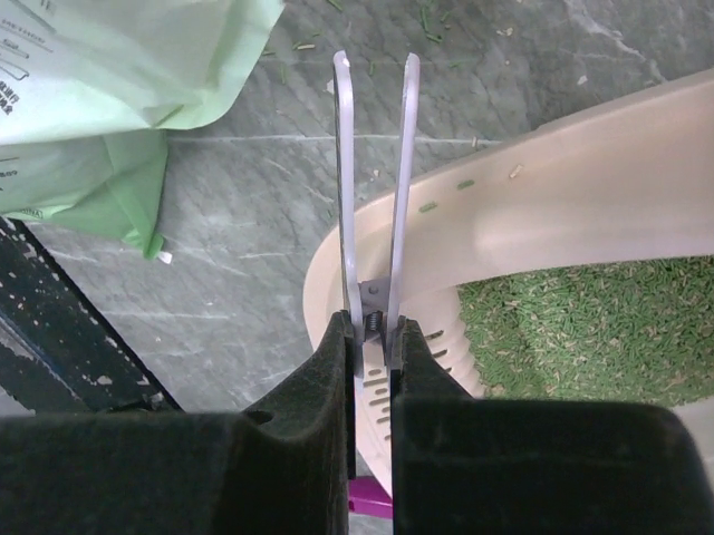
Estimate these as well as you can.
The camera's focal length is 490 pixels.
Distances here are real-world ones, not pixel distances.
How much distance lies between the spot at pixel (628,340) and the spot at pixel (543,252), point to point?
185 millimeters

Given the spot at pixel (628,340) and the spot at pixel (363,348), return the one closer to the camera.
the spot at pixel (363,348)

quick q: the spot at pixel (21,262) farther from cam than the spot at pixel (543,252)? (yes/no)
yes

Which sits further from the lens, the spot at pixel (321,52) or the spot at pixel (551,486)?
the spot at pixel (321,52)

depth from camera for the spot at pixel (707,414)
330 millimeters

